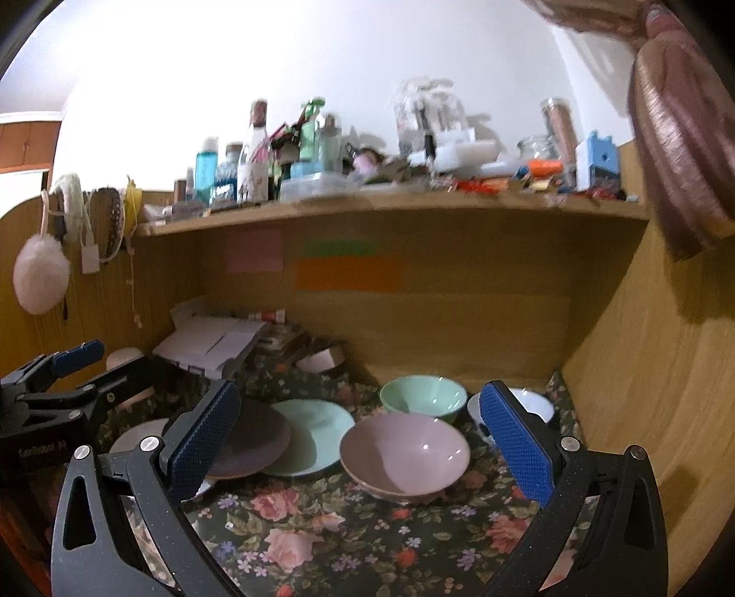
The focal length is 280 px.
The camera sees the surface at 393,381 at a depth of 51 centimetres.
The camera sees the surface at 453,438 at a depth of 33 centimetres.
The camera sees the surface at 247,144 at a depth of 33 centimetres.
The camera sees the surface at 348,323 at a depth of 54 centimetres.
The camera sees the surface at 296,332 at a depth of 54 centimetres.
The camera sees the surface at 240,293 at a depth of 60 centimetres.
